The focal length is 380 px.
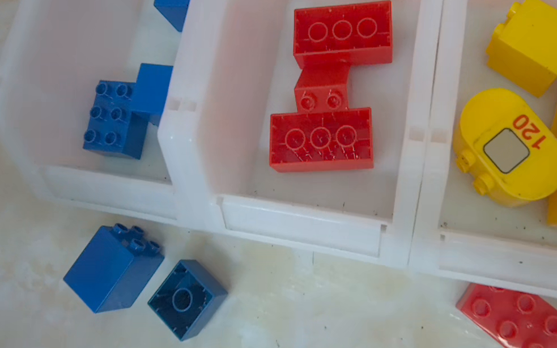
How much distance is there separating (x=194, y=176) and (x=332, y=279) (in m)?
0.10

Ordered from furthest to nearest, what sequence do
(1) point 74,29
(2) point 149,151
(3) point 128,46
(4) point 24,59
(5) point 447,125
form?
(3) point 128,46
(2) point 149,151
(1) point 74,29
(4) point 24,59
(5) point 447,125

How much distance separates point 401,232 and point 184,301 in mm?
143

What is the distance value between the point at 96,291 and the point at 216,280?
0.07 meters

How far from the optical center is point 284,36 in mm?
283

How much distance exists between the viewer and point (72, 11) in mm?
266

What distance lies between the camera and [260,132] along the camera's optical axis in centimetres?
27.1

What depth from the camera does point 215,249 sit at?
265 millimetres

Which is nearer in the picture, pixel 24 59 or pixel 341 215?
pixel 341 215

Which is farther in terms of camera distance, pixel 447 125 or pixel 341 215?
pixel 341 215

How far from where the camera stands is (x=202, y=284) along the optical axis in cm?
23.6

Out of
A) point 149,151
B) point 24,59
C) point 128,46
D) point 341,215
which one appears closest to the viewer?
point 341,215

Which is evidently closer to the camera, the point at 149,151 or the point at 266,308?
the point at 266,308

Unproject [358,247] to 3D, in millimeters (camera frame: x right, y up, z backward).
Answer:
(44, -37, -201)

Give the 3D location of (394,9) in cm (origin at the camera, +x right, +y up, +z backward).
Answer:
(8.3, 10.8, -26.2)

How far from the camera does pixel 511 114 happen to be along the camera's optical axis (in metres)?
0.19

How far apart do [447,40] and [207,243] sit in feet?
0.62

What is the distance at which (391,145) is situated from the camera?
24.3 cm

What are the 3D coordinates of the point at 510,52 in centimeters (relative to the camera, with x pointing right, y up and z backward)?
(13.5, 6.5, -20.4)

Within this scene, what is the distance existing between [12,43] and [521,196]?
0.968 feet

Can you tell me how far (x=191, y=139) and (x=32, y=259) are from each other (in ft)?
0.61

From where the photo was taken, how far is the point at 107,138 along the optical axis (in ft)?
0.91

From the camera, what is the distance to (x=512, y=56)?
0.20m
